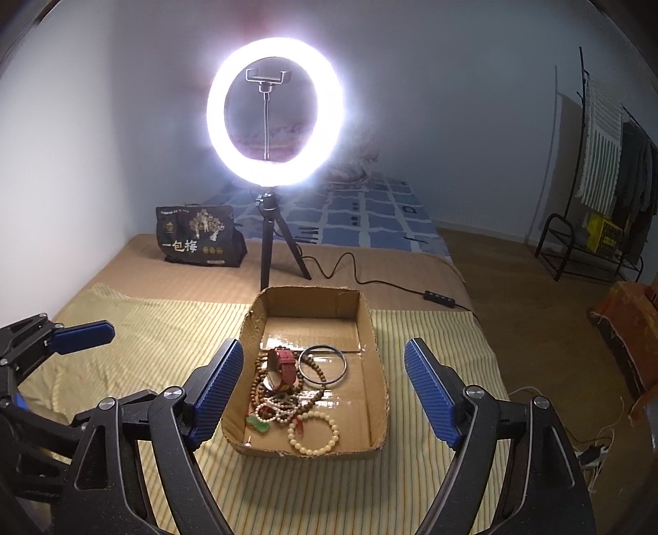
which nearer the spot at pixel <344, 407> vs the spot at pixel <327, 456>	the spot at pixel <327, 456>
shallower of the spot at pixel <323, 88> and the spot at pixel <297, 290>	the spot at pixel <323, 88>
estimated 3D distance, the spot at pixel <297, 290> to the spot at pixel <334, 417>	21 centimetres
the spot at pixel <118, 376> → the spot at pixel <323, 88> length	54 centimetres
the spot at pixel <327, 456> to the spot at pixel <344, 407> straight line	10 centimetres
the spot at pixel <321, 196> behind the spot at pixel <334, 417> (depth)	81 centimetres
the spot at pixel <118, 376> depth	29 centimetres
